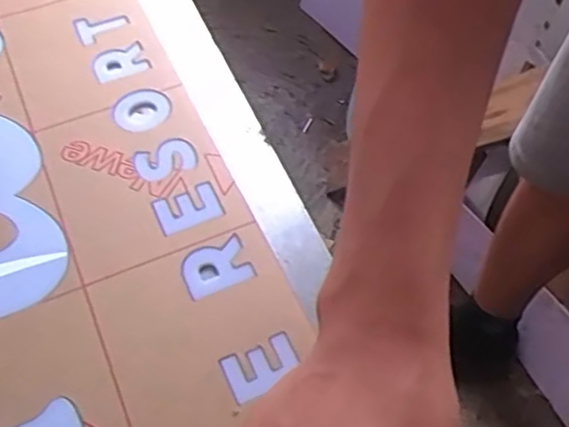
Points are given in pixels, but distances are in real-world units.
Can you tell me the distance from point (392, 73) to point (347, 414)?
11.9cm

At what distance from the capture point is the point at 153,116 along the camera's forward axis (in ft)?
1.14

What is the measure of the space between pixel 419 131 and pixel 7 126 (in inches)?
8.40

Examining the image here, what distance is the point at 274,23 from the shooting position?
5.154 ft

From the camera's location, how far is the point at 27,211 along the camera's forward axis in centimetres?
30.8

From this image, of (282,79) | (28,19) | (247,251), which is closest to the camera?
(247,251)

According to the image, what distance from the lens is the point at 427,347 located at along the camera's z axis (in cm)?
22.0

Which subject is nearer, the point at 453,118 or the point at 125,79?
the point at 453,118

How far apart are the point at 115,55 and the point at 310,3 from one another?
123.7 cm

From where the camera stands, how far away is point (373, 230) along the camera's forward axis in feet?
0.76

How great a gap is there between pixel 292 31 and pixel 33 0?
3.993 ft

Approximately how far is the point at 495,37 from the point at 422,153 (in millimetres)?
58

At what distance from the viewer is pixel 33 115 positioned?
34.5 centimetres

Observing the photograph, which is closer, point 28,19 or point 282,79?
point 28,19

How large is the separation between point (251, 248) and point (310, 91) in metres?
1.17

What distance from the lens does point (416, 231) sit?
231 mm

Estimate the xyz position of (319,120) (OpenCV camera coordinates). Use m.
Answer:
(0.072, -0.193, 1.393)

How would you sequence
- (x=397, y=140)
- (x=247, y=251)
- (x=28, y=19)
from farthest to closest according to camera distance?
(x=28, y=19)
(x=247, y=251)
(x=397, y=140)

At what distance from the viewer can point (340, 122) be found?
1.40m

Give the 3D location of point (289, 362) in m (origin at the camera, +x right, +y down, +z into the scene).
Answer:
(0.002, 0.060, 0.271)

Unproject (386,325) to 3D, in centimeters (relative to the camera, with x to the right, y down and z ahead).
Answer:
(3.4, 3.7, 22.3)

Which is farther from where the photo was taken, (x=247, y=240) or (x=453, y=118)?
(x=247, y=240)

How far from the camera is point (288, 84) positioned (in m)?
1.44
